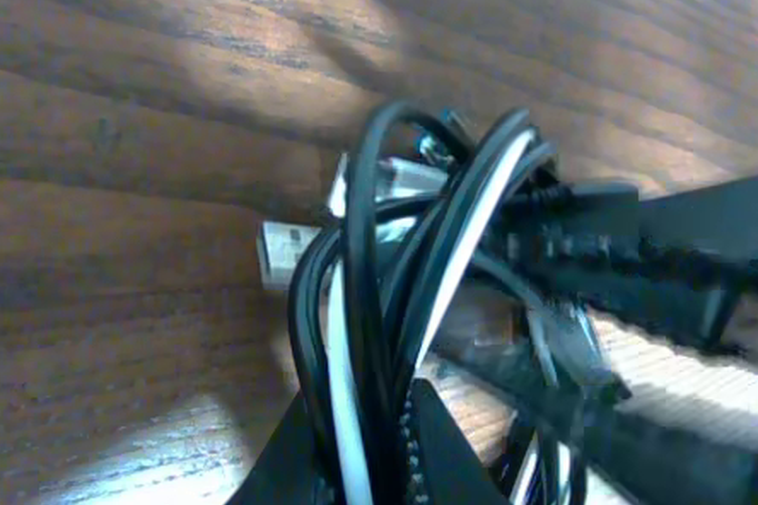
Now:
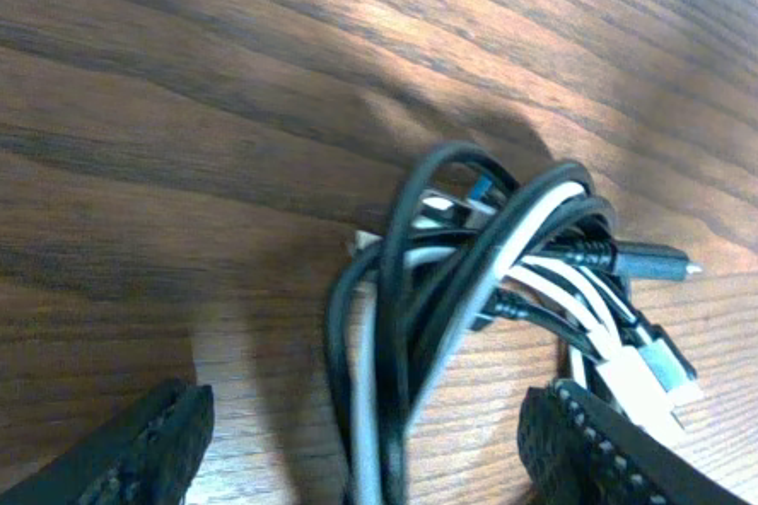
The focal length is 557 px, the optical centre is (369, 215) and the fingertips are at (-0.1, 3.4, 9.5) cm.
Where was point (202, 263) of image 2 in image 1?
[54, 263]
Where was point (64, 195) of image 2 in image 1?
out of view
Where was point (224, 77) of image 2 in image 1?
[62, 49]
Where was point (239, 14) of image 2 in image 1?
out of view
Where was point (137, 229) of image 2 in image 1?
out of view
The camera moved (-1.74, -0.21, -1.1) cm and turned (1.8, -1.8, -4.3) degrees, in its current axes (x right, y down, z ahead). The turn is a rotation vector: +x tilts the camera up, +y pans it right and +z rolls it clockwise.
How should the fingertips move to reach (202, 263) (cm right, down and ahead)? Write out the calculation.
Match in image 1: (54, 263)
Lens distortion: small
Corrected for the turn = (54, 263) rotated by (-1.8, 1.8, 4.3) degrees = (73, 257)
Disparity in x = 73 - 202 = -129 px
Pixels from centre = 73 - 369 = -296 px
Depth = (focal length * move right - pixels from centre * move ahead) / disparity = (557 * (-1.74) - (-296) * (-1.1)) / (-129) = (-969.18 - 325.6) / (-129) = -1294.78 / (-129) = 10.0 cm
Right of the camera = (x - centre x) * depth / focal length = (202 - 369) * 10.0 / 557 = -3.0 cm
Down from the camera = (y - centre y) * depth / focal length = (263 - 215) * 10.0 / 557 = 0.9 cm
From the fingertips = (right, down, depth) - fingertips = (-3.0, 0.9, 10.0) - (-0.1, 3.4, 9.5) = (-2.9, -2.5, 0.5) cm
Between the fingers? no
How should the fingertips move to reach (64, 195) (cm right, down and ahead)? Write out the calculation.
Match in image 1: out of view, so can't triangulate
Estimated depth ~ 8.7 cm
Right of the camera = (x - centre x) * depth / focal length = (64 - 369) * 8.7 / 557 = -4.8 cm
Down from the camera = (y - centre y) * depth / focal length = (195 - 215) * 8.7 / 557 = -0.3 cm
From the fingertips = (right, down, depth) - fingertips = (-4.8, -0.3, 8.7) - (-0.1, 3.4, 9.5) = (-4.7, -3.7, -0.8) cm
Between the fingers? no
